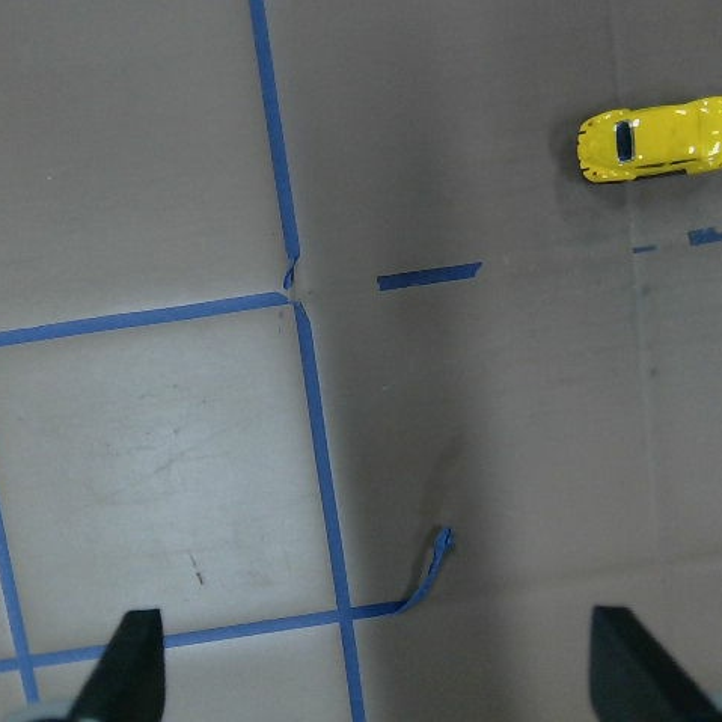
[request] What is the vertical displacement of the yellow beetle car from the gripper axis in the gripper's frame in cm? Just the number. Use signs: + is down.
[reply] -16.8
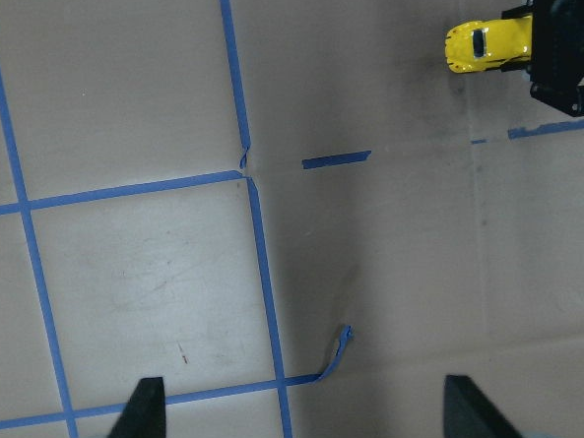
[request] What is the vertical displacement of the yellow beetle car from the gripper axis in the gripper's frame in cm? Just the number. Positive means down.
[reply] -18.5
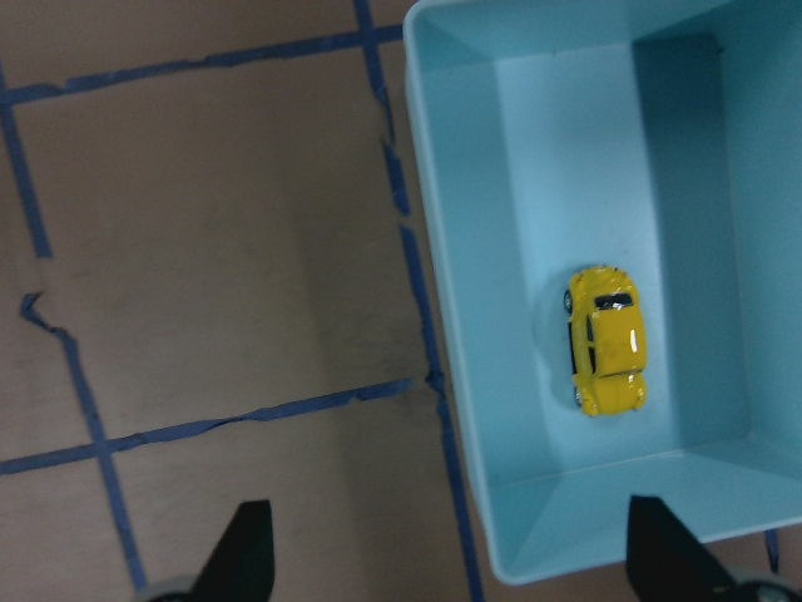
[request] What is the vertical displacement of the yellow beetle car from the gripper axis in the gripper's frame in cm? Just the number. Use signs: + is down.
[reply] -3.8
